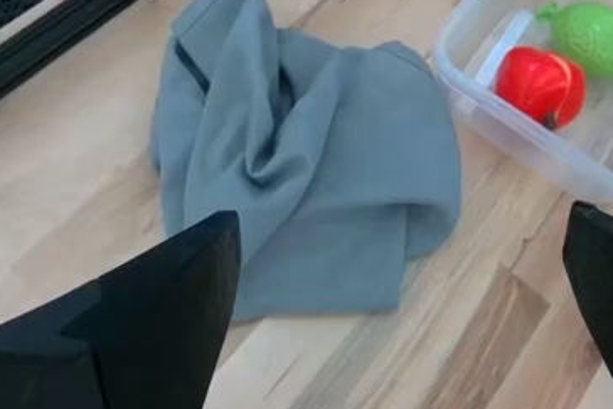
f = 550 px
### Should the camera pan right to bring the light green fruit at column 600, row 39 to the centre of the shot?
yes

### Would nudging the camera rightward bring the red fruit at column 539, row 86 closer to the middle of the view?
yes

